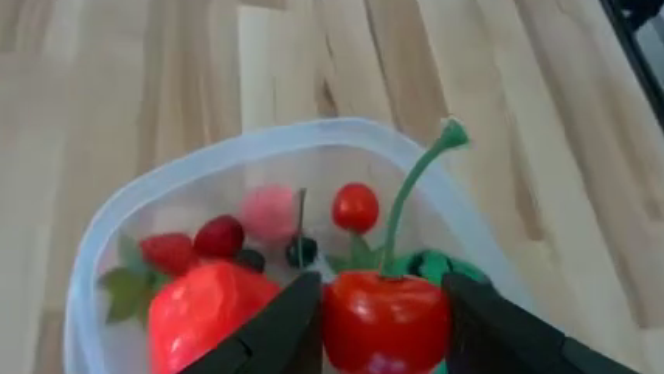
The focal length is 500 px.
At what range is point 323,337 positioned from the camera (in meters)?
0.095

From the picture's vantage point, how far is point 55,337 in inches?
8.15

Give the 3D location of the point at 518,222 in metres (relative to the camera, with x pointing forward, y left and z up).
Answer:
(0.298, -0.113, -0.022)

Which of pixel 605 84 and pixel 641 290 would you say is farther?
pixel 605 84

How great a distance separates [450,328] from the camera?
3.70 inches

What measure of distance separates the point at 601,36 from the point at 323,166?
325 mm

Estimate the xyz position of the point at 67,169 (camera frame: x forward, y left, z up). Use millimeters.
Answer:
(246, 127, 8)

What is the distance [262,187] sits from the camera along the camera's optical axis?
22.0 centimetres

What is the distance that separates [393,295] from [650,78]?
42.0 cm

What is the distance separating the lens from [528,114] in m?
0.350

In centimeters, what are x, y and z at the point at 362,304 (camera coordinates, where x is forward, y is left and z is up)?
(9.3, -0.6, -2.2)

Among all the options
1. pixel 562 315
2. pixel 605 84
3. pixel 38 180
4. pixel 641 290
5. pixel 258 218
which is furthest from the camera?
pixel 605 84

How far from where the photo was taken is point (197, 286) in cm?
17.4

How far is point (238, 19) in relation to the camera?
1.064 feet

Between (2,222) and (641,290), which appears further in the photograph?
(641,290)

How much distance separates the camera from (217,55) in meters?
0.305

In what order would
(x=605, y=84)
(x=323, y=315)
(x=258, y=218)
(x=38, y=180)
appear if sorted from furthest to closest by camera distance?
(x=605, y=84)
(x=38, y=180)
(x=258, y=218)
(x=323, y=315)

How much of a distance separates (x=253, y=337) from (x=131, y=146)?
0.699 feet

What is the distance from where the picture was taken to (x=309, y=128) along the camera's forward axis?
0.227 meters

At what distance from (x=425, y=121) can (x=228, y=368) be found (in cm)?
27.5

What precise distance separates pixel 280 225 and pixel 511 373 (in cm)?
16.2

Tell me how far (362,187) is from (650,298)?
7.81 inches
